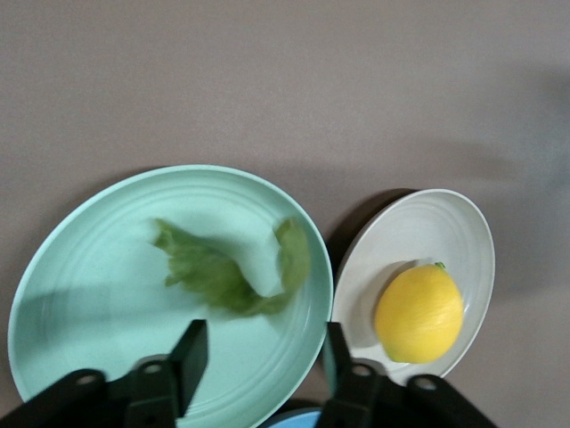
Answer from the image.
| estimated 3D distance, the spot at pixel (403, 16) to the mint plate near (70, 267) | 29.7 cm. |
| greater camera distance (the mint plate near (70, 267), the spot at pixel (232, 101)) | The spot at pixel (232, 101). |
| point-to-point distance the spot at pixel (128, 41)–the spot at pixel (286, 152) | 11.8 cm. |
| Euclidean distance the spot at pixel (272, 379) to the spot at pixel (232, 101) | 20.6 cm. |
